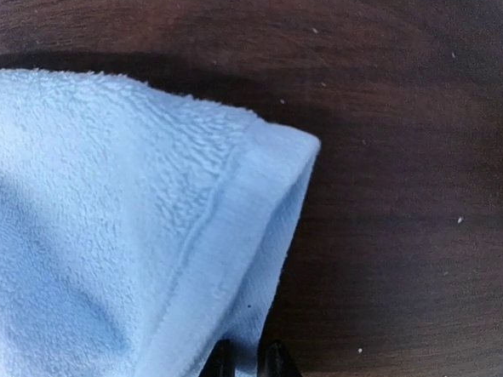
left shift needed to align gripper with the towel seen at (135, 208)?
yes
